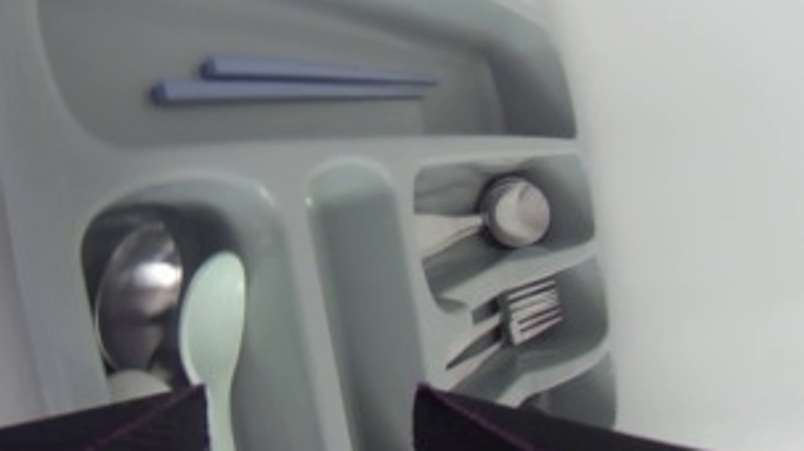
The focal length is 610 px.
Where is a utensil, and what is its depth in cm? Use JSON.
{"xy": [139, 295], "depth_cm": 14.9}
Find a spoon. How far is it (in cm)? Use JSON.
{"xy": [216, 303], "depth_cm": 15.8}
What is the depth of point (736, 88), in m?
0.514
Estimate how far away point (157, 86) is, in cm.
17.8
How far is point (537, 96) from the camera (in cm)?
37.5
